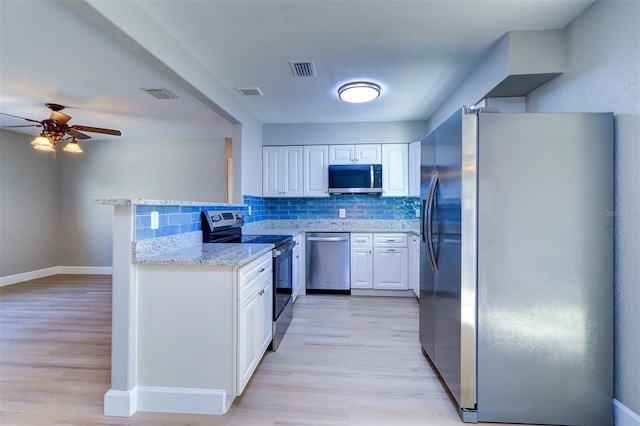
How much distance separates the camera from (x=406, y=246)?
4074 mm

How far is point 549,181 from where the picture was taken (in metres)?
1.65

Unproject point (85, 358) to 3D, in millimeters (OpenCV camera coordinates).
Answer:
(-1880, 1167, 2395)

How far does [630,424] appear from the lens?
154 centimetres

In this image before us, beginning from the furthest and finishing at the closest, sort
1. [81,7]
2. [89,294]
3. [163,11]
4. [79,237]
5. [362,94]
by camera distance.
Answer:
1. [79,237]
2. [89,294]
3. [362,94]
4. [163,11]
5. [81,7]

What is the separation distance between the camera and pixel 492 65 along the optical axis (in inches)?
93.8

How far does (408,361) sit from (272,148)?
11.2 ft

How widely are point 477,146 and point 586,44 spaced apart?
1087 millimetres

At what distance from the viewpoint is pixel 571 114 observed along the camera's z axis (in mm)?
1641

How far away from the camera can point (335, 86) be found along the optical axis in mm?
3135

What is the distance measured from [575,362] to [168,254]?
7.98 feet

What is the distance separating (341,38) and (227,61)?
1047mm

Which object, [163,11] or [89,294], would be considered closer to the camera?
[163,11]

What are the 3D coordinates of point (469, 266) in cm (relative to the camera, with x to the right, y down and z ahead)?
(84, 30, 169)

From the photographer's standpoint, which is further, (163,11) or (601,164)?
(163,11)

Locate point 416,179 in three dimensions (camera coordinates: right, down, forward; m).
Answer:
(1.38, -0.48, 4.27)

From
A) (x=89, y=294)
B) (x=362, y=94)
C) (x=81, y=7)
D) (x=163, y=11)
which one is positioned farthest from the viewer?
(x=89, y=294)

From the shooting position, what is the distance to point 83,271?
5457 mm

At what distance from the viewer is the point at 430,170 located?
221cm

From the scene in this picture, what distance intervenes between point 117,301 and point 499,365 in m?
2.20

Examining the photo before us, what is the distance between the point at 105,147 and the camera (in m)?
5.48

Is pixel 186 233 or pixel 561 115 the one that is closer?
pixel 561 115

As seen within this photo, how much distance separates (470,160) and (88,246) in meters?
6.40
